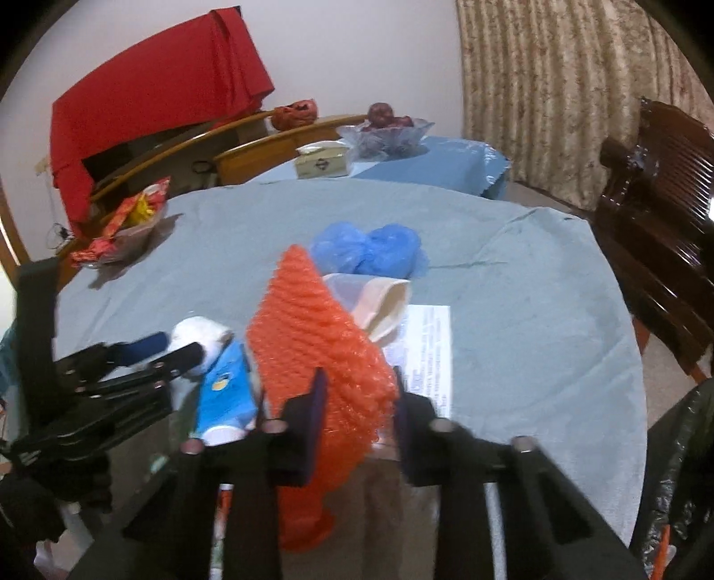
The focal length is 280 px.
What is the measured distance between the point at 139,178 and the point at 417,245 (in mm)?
1586

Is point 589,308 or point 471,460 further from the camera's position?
point 589,308

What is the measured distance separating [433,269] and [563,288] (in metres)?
0.14

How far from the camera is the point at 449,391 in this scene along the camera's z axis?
13.7 cm

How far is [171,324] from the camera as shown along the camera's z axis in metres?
0.27

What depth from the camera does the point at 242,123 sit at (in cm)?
95.0

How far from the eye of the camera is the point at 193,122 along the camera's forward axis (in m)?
0.92

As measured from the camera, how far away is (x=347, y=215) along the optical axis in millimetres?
383

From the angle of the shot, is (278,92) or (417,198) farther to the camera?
(278,92)

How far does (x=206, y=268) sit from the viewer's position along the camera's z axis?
1.133 feet

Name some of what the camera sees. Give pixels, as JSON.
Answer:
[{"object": "orange foam mesh sleeve", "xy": [321, 348]}]

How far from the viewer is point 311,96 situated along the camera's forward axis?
1.32 metres

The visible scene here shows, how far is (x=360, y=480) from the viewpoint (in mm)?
136

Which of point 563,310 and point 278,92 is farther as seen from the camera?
point 278,92

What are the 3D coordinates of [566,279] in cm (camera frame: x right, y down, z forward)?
(21.5, -2.6, 22.2)

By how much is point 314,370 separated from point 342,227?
14.4 centimetres

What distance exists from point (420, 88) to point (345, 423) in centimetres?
229.4

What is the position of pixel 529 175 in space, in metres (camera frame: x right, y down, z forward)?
(1.330, -0.992, 1.636)
